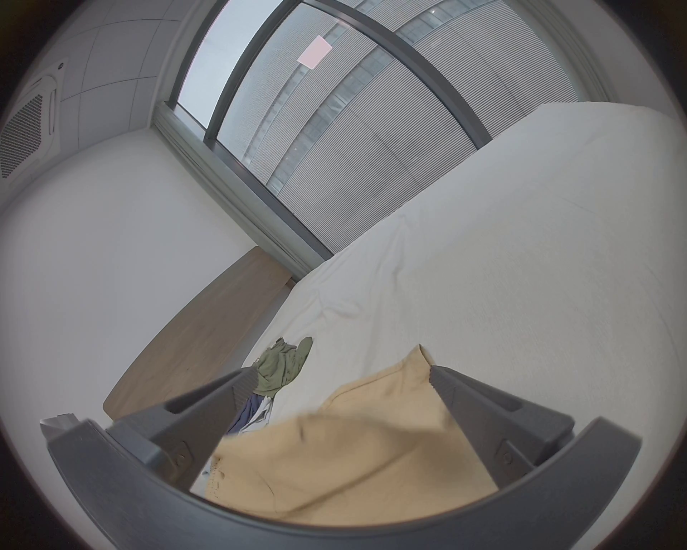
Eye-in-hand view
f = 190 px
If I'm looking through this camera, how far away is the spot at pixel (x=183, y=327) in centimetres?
83.5 cm
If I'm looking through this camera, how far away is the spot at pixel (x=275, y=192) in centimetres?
147.7 cm
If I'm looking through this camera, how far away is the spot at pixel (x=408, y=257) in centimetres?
44.0 cm
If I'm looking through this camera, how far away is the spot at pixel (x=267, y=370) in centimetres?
47.5 cm
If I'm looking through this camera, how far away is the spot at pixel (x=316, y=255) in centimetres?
146.1 cm
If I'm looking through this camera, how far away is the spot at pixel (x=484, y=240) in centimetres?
27.0 cm
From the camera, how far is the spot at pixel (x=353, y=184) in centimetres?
124.5 cm
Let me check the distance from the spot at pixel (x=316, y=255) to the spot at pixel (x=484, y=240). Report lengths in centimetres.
128.0 cm
